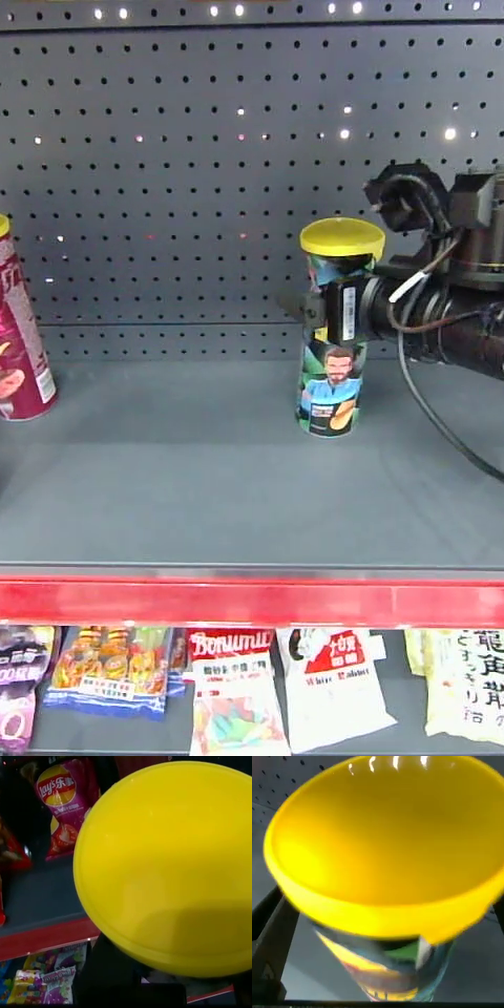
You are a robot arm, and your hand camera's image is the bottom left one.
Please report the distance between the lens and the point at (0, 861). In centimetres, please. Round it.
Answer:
51 centimetres
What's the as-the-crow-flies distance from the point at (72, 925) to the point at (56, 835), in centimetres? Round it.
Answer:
20 centimetres
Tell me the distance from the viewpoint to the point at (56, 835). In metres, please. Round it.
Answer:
0.48 metres
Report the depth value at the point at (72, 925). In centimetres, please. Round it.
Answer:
36 centimetres
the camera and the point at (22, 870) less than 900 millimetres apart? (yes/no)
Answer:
yes
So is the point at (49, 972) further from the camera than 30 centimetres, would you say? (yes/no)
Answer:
yes
